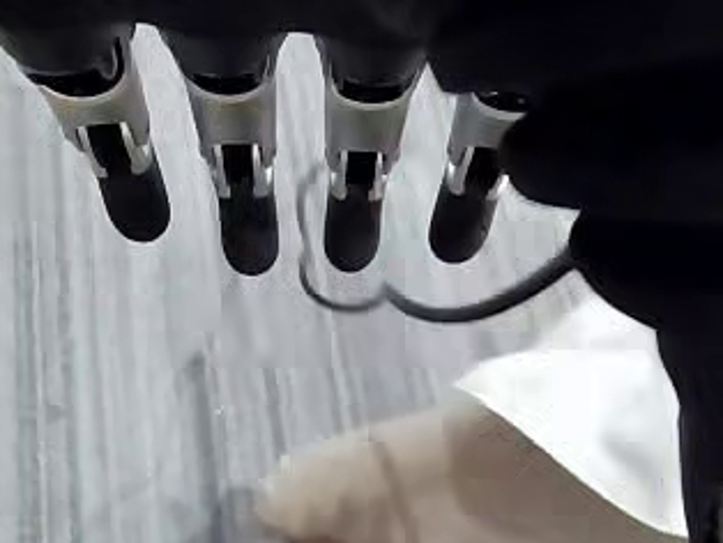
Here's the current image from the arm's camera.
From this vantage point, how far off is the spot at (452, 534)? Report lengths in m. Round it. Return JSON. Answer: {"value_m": 0.42}
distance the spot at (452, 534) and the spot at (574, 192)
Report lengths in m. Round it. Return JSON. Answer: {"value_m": 0.39}
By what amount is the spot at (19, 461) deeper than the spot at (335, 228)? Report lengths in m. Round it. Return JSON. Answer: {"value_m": 0.36}
